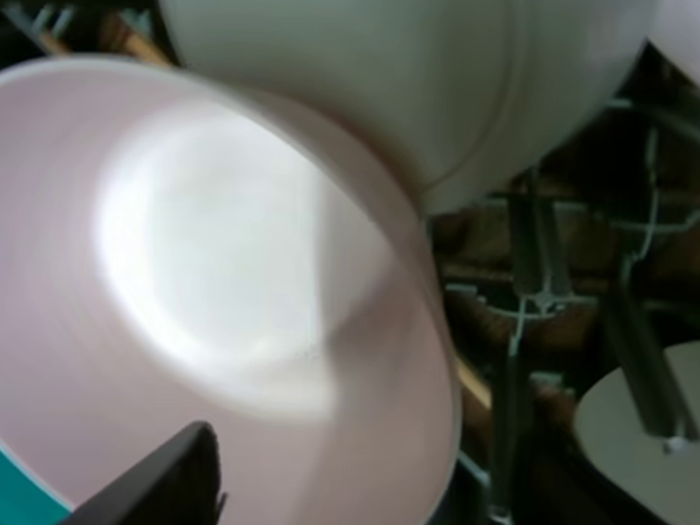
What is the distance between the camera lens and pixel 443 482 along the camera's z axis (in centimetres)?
10.4

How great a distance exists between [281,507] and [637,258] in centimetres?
14.9

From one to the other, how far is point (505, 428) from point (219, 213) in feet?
0.459

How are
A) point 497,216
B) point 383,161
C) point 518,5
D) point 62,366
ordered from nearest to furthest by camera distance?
point 518,5 < point 383,161 < point 62,366 < point 497,216

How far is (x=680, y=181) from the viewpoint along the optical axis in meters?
0.186

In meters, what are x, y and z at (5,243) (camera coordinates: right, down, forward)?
(-0.078, -0.004, 0.124)

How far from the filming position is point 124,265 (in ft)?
0.466

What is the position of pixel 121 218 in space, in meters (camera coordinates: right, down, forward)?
(-0.057, -0.011, 0.136)

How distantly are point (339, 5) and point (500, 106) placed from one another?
0.038 metres

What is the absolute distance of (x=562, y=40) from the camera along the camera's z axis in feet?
0.342

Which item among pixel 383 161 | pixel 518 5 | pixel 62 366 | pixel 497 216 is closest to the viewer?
pixel 518 5

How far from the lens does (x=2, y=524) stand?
15.57 inches

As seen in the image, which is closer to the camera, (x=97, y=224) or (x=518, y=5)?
(x=518, y=5)

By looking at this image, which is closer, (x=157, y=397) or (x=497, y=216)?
(x=157, y=397)

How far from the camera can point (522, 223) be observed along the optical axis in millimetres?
164

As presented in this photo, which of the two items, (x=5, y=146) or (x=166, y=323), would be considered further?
(x=166, y=323)

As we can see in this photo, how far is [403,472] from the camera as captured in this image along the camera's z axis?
0.387 feet

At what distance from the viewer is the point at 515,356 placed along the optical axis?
0.228 m

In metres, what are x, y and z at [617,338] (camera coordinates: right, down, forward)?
(0.091, 0.026, 0.182)

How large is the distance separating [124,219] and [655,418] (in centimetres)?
14.8

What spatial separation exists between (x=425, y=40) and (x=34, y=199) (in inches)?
3.64

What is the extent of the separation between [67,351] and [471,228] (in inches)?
5.87

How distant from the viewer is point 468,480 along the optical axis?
0.251 meters
